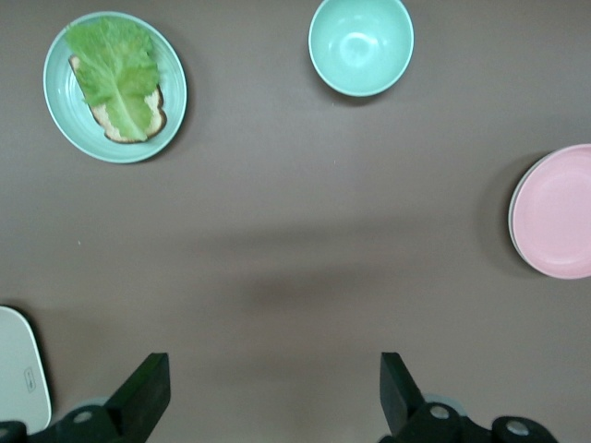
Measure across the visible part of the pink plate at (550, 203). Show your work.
Actual size ≈ 18.4 cm
Edge pixels: (549, 154), (549, 275)
Size in pixels = 275 − 154 = 121 px
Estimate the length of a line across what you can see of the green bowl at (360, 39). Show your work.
Actual size ≈ 13.3 cm
Edge pixels: (309, 48), (412, 48)
Size in pixels = 412 − 309 = 103 px
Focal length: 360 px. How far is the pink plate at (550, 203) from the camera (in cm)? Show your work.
Distance from the camera = focal length × actual size ÷ size in pixels = 360 × 18.4 ÷ 121 = 54.7 cm
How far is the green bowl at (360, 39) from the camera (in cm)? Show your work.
Distance from the camera = focal length × actual size ÷ size in pixels = 360 × 13.3 ÷ 103 = 46.5 cm
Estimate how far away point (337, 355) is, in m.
0.589
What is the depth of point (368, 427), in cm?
61.3
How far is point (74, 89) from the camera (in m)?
0.510
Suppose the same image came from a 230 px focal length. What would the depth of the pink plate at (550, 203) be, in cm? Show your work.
Distance from the camera = focal length × actual size ÷ size in pixels = 230 × 18.4 ÷ 121 = 35.0 cm
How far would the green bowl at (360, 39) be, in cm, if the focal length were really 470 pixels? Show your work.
Distance from the camera = focal length × actual size ÷ size in pixels = 470 × 13.3 ÷ 103 = 60.7 cm
